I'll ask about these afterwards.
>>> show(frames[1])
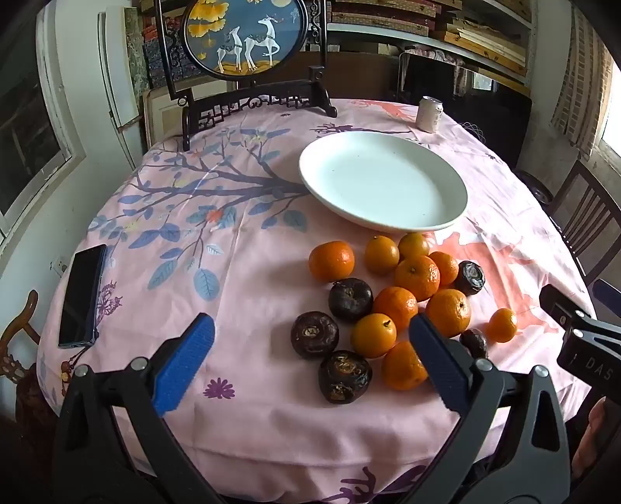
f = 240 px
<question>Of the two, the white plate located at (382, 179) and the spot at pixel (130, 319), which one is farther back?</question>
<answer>The white plate located at (382, 179) is deeper.</answer>
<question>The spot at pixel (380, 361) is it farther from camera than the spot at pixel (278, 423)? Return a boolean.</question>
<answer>True</answer>
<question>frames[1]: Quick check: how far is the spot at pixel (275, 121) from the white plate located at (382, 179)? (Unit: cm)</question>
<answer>Roughly 33.5 centimetres in a straight line.</answer>
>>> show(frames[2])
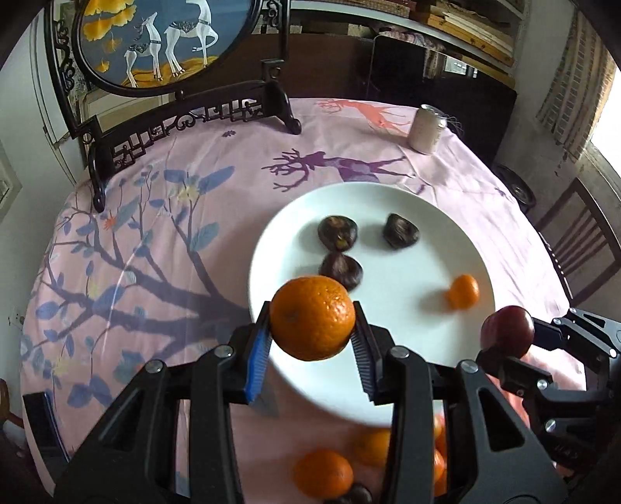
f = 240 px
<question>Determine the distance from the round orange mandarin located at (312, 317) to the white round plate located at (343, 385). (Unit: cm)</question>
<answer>Estimated: 11.4 centimetres.</answer>
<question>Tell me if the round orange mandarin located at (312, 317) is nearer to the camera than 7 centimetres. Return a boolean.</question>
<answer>False</answer>
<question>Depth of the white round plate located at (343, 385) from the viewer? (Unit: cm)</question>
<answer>Somewhere near 16.7 centimetres.</answer>
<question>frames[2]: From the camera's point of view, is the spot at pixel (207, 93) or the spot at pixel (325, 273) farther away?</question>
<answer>I'd go with the spot at pixel (207, 93).</answer>
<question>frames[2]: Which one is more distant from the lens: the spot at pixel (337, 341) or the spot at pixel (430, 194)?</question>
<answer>Looks like the spot at pixel (430, 194).</answer>
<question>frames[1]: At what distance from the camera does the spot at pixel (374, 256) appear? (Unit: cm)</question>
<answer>22.7 centimetres or so.</answer>
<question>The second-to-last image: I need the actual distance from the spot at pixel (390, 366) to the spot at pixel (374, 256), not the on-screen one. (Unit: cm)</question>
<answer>It's about 10.7 centimetres.</answer>
